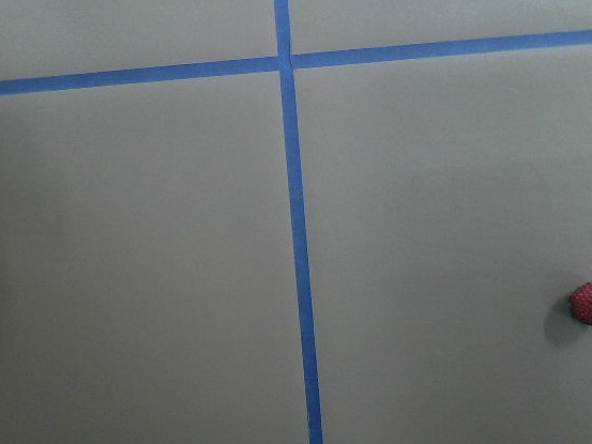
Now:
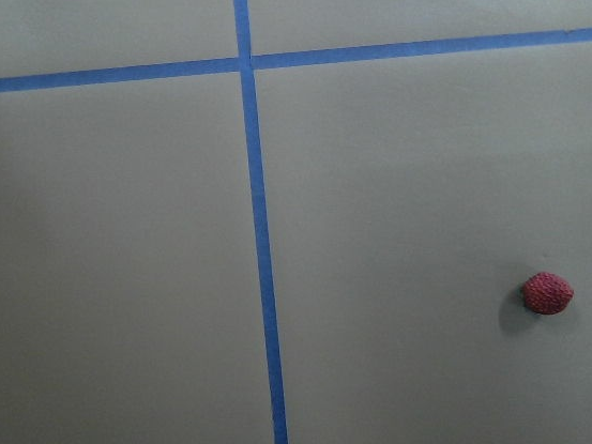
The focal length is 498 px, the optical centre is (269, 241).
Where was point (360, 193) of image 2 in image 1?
[401, 196]
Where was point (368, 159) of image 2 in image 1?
[411, 162]
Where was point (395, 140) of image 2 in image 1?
[439, 142]
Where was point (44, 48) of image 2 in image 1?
[81, 47]
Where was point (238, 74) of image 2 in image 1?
[277, 73]
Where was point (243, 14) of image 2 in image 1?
[283, 12]
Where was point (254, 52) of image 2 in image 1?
[294, 51]
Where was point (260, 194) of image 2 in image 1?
[298, 197]
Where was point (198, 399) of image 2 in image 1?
[232, 405]
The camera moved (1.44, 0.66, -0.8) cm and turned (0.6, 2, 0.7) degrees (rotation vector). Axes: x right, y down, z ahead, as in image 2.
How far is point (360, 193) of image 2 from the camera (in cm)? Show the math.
Same point in image 1: (401, 196)
Lens distortion: small
Corrected for the turn = (401, 196) rotated by (-0.6, -2, -0.7) degrees = (382, 200)
Parallax in x = 382 - 360 = 22 px
Pixels from centre = 382 - 269 = 113 px
Depth = (focal length * move right - pixels from centre * move ahead) / parallax = (498 * 1.44 - 113 * (-0.8)) / 22 = (717.12 - (-90.4)) / 22 = 807.52 / 22 = 36.7 cm
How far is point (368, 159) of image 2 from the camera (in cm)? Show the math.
Same point in image 1: (411, 162)
Lens distortion: small
Corrected for the turn = (411, 162) rotated by (-0.6, -2, -0.7) degrees = (391, 166)
Parallax in x = 391 - 368 = 23 px
Pixels from centre = 391 - 269 = 122 px
Depth = (focal length * move right - pixels from centre * move ahead) / parallax = (498 * 1.44 - 122 * (-0.8)) / 23 = (717.12 - (-97.6)) / 23 = 814.72 / 23 = 35.4 cm
